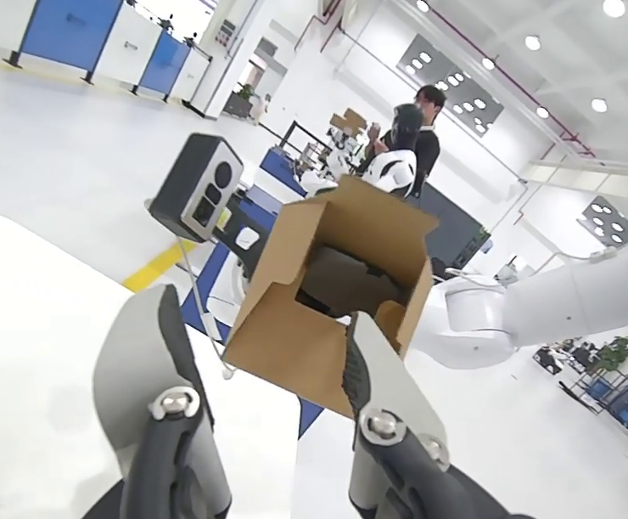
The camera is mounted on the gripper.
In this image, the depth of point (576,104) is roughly 7.25 m.
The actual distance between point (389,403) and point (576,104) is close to 8.85 m.
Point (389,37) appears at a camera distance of 7.97 m.
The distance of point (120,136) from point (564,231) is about 6.82 m.
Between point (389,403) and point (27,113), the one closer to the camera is point (389,403).
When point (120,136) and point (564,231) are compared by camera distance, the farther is point (564,231).
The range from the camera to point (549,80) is 7.30 m.
